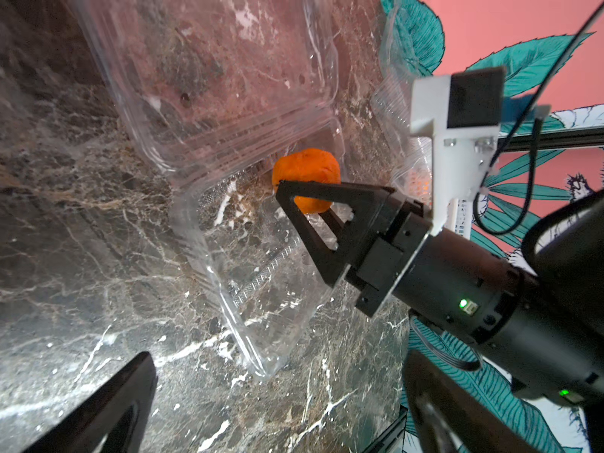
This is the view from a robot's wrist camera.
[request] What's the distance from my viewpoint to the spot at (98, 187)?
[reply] 13.2 centimeters
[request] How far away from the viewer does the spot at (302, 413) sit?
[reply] 32.2 centimeters
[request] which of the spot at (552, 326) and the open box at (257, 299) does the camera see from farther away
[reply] The open box at (257, 299)
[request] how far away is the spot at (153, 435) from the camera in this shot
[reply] 17.0 centimeters
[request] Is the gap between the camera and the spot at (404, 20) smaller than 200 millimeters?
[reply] No
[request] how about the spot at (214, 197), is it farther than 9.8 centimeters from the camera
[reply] Yes
